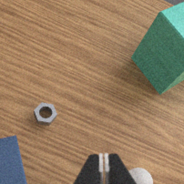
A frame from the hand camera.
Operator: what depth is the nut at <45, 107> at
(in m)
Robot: 0.216 m.
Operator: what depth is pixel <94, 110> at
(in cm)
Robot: Maybe 23.1 cm.
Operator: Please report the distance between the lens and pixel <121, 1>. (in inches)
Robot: Approximately 12.0 in.
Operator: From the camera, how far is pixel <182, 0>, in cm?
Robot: About 148.1 cm.
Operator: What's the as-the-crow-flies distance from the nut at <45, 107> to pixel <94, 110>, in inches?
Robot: 1.7 in or so.
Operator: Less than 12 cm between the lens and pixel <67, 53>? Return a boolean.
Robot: False
